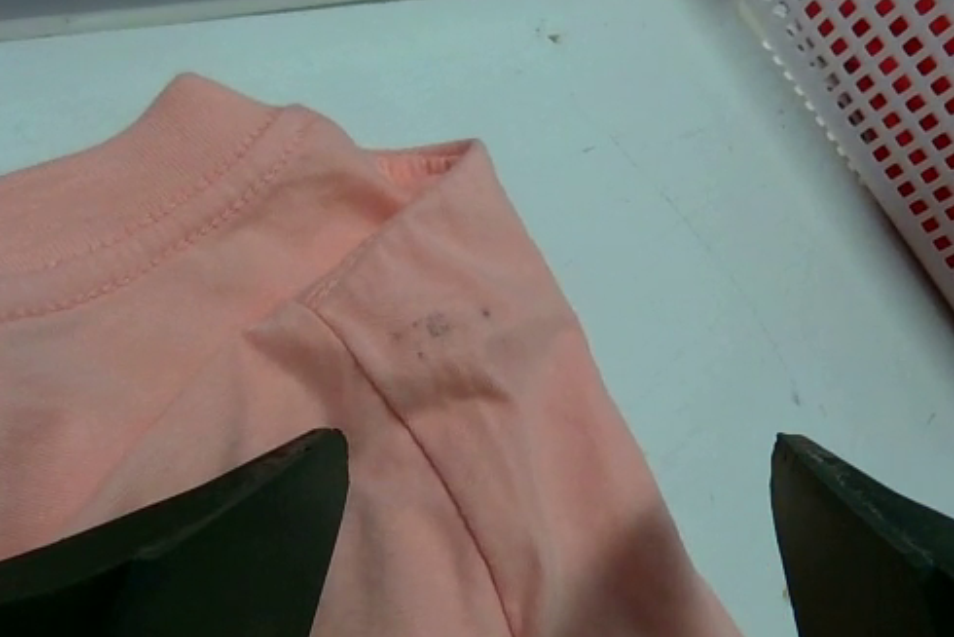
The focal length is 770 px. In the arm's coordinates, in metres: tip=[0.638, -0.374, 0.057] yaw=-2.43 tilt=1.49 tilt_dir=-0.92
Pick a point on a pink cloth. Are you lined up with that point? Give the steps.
Pink cloth: pixel (265, 337)
Where the gripper would land if lowered vertically: (457, 510)
Offset right in the picture ≈ -0.051 m
Offset up in the picture ≈ 0.023 m
Picture right, in the arm's axes = (cos(yaw), sin(yaw)) = (cos(-2.43), sin(-2.43)) = (-0.757, -0.653)
Picture up, in the arm's axes = (-sin(yaw), cos(yaw)) = (0.653, -0.757)
Move = offset right × picture right + offset up × picture up = -0.051 × (-0.757, -0.653) + 0.023 × (0.653, -0.757) = (0.054, 0.016) m
Target = tip + move = (0.638, -0.374) + (0.054, 0.016) = (0.692, -0.358) m
Distance to move = √(0.054² + 0.016²) = 0.056 m
Lined up (within 0.02 m)? 0.056 ≥ 0.02, so no
